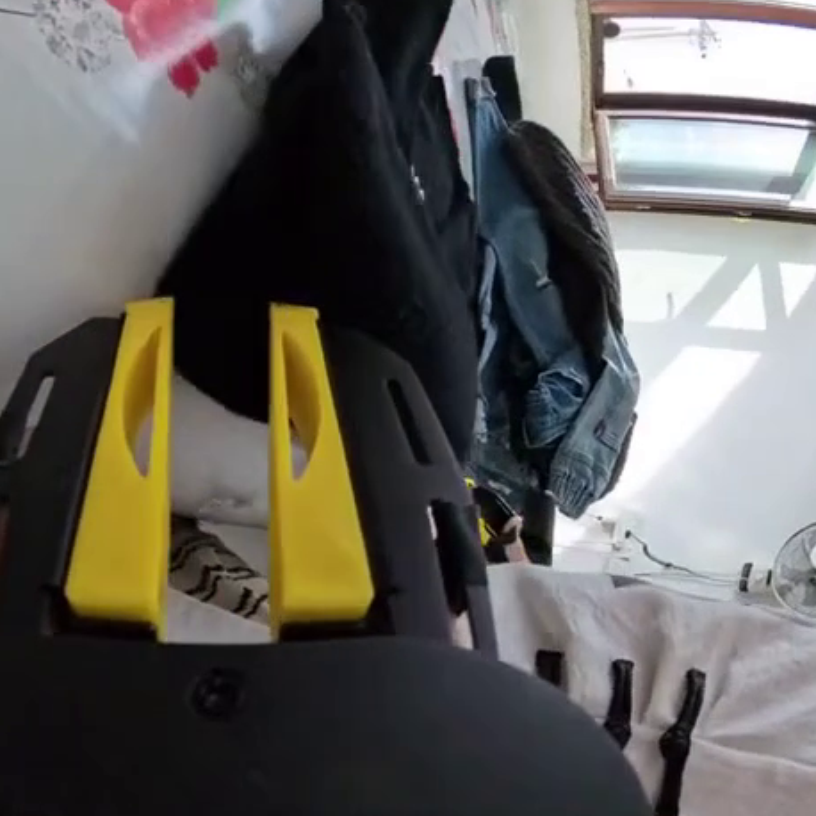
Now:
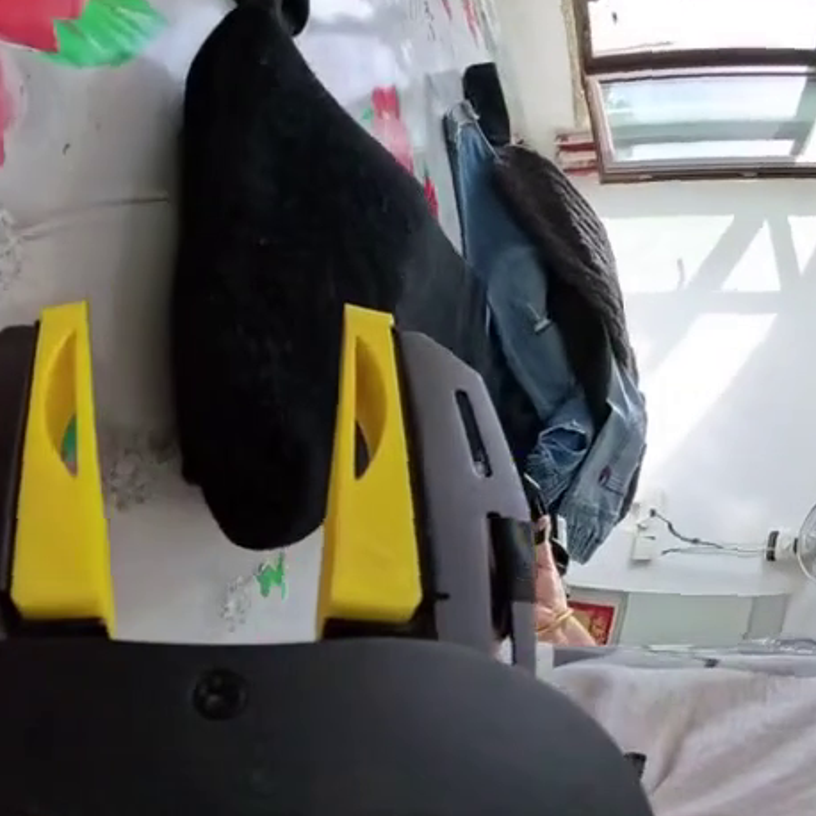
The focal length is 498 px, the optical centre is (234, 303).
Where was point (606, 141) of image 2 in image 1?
[609, 172]
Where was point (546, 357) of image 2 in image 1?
[545, 312]
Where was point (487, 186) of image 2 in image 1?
[498, 153]
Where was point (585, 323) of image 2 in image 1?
[584, 284]
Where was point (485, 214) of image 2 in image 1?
[495, 177]
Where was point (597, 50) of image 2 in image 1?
[608, 87]
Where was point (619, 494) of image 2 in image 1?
[612, 450]
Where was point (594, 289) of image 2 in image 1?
[593, 253]
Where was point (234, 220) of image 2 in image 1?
moved
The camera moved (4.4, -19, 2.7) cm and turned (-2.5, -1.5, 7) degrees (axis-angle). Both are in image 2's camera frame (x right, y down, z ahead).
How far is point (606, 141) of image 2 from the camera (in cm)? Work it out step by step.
Match in image 1: (609, 172)
Lens distortion: too large to triangulate
Estimated depth ≈ 184.2 cm
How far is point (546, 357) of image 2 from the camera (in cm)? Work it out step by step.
Match in image 1: (545, 312)
Lens distortion: too large to triangulate
Estimated depth ≈ 78.7 cm
